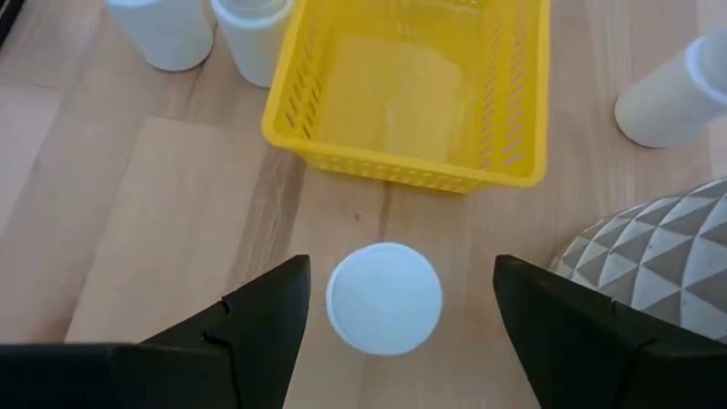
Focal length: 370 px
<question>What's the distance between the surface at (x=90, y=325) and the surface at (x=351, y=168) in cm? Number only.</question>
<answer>14.7</answer>
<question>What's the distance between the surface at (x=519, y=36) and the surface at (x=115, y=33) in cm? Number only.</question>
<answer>22.9</answer>
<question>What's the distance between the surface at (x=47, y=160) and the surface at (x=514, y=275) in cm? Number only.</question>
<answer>23.6</answer>
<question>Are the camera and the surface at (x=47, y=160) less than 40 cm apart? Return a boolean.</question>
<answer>true</answer>
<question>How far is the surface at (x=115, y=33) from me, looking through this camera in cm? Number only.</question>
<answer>21.7</answer>
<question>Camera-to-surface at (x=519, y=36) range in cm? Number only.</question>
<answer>18.1</answer>
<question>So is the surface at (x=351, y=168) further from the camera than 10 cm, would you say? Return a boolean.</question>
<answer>true</answer>
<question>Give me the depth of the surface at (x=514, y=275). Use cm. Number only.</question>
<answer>9.2</answer>
